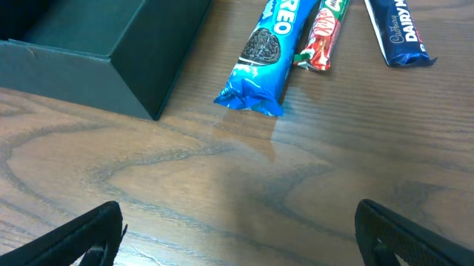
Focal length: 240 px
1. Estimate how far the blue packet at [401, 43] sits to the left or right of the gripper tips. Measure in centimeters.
Right by 14.8 cm
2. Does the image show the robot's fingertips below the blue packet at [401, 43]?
Yes
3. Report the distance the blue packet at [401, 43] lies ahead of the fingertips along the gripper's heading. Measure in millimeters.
~156 mm
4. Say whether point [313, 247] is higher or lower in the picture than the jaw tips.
Lower
